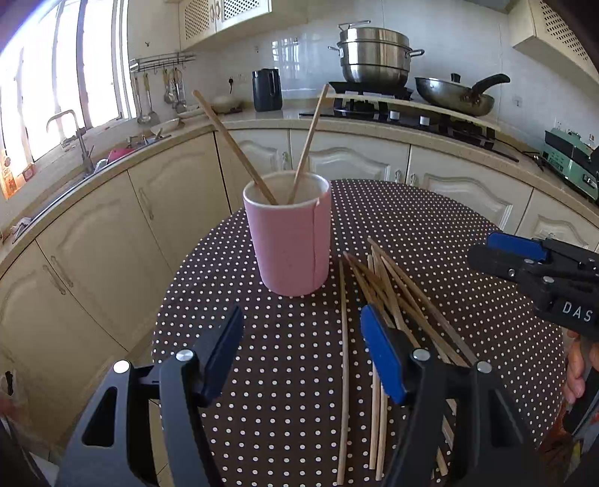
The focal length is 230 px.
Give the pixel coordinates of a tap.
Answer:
[84,155]

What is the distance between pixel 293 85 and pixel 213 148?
0.67m

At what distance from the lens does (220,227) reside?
0.35 metres

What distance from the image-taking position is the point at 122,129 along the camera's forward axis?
0.85 metres

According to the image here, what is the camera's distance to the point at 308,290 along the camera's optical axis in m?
0.24

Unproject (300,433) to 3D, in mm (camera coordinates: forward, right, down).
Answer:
(136, -1, 140)

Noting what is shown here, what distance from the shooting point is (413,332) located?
0.647 ft

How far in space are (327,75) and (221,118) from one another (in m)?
0.62

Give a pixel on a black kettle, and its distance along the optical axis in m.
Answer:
(267,90), 0.886 m

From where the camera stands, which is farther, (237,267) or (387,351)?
(237,267)

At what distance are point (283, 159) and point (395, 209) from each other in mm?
547

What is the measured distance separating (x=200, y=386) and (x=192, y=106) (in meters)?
1.55

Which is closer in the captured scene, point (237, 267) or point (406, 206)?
point (237, 267)

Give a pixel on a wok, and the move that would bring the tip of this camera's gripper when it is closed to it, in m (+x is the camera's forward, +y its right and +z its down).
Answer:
(457, 94), offset (0.328, 0.480, -0.514)

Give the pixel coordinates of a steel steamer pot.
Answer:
(374, 53)

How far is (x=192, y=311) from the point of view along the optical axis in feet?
0.75

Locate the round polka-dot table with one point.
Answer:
(468, 262)

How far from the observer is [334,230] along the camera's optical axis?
0.33m

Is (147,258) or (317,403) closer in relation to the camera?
(317,403)

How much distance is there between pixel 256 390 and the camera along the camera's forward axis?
166 mm

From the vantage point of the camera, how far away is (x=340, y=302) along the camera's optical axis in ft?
0.76

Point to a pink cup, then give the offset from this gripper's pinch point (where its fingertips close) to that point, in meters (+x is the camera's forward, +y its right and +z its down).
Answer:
[290, 240], offset (0.065, -0.008, -0.044)

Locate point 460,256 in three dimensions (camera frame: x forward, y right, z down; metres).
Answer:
(0.272, 0.227, 0.008)
